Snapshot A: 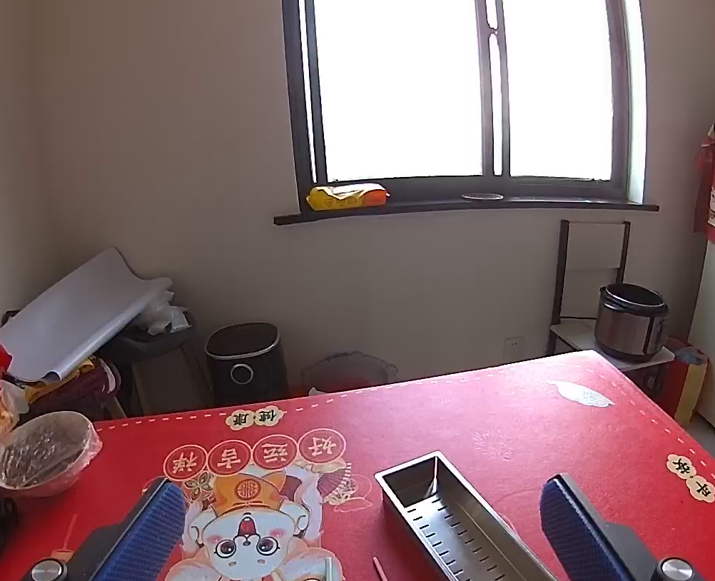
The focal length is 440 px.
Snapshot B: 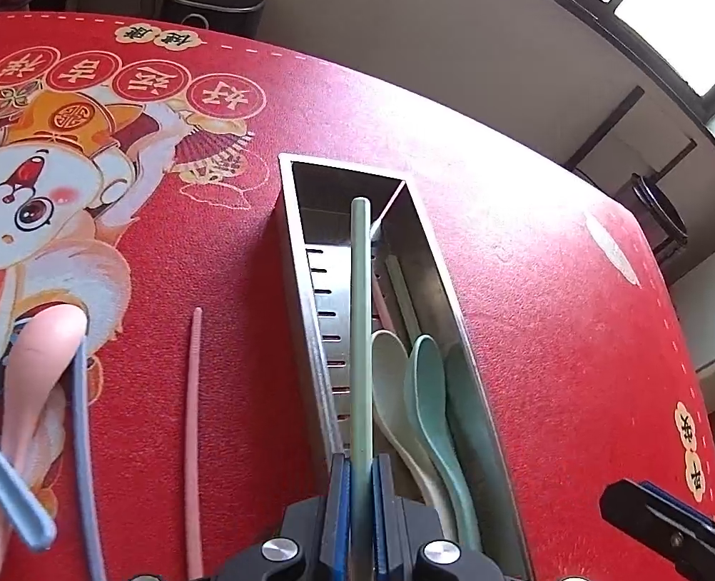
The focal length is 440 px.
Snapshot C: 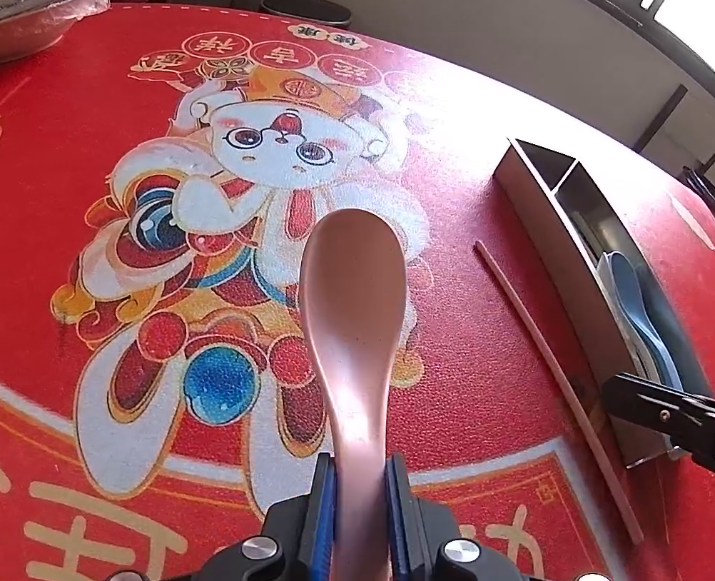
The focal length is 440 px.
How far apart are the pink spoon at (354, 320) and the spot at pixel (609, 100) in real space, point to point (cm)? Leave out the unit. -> 148.7
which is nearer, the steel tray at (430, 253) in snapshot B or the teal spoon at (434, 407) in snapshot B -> teal spoon
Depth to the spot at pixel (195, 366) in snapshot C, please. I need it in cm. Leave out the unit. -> 18.8
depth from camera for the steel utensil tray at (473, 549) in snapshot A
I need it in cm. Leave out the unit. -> 42.7
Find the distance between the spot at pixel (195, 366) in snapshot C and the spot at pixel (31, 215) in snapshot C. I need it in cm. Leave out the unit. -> 15.2
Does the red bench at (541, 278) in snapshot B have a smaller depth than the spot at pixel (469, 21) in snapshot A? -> yep
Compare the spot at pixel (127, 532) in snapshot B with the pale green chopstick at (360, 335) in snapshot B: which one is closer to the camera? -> pale green chopstick at (360, 335) in snapshot B
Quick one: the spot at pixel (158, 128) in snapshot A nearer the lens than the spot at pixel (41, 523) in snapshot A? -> nope
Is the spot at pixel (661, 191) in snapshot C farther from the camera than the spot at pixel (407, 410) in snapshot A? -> nope
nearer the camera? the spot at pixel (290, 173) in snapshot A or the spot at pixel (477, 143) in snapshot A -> spot at pixel (290, 173) in snapshot A
